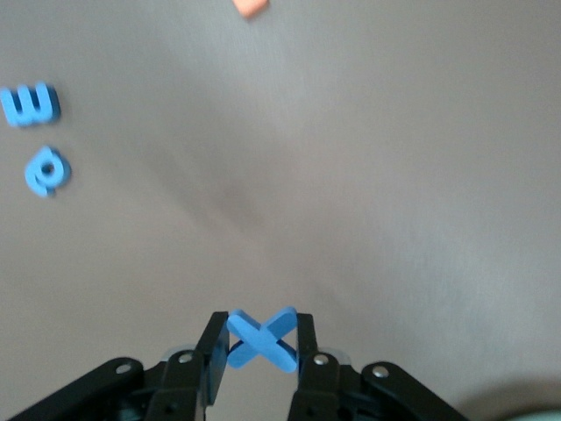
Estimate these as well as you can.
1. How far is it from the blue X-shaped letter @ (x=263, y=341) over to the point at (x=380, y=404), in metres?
Approximately 0.07 metres
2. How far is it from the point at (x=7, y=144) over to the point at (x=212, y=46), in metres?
Approximately 0.17 metres
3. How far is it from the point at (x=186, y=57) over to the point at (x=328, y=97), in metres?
Approximately 0.10 metres
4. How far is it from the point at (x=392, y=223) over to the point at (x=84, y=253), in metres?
Approximately 0.24 metres
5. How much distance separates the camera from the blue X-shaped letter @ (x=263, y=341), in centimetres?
Approximately 15 centimetres
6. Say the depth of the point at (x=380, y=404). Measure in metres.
Approximately 0.10 metres
